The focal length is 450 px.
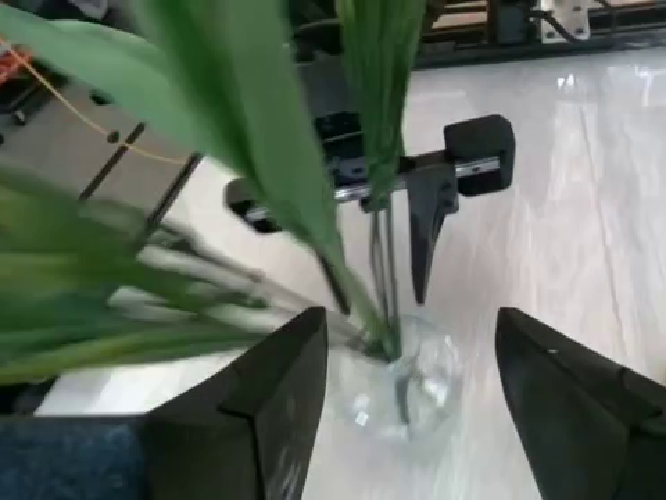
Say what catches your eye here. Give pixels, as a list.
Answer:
- clear vase (401, 382)

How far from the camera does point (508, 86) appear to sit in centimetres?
48.2

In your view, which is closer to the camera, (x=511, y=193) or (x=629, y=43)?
(x=511, y=193)

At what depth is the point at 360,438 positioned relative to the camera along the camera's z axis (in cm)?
28.7

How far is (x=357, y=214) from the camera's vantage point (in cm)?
41.9

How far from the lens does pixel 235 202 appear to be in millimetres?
281

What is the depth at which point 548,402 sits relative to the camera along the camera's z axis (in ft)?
0.255

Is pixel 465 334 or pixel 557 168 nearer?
pixel 465 334

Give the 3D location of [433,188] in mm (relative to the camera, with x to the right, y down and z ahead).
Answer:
(58, -35, 252)

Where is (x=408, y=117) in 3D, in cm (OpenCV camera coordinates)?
(8.6, -14.8, 49.7)

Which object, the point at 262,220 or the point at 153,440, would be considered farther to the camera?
the point at 262,220

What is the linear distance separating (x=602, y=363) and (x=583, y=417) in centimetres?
1.1

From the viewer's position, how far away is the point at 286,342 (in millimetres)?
83

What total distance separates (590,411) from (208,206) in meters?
0.472

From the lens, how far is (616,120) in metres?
0.401

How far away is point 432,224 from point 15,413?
1.187 feet

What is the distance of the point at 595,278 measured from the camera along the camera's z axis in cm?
30.7

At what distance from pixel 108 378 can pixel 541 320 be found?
343 mm
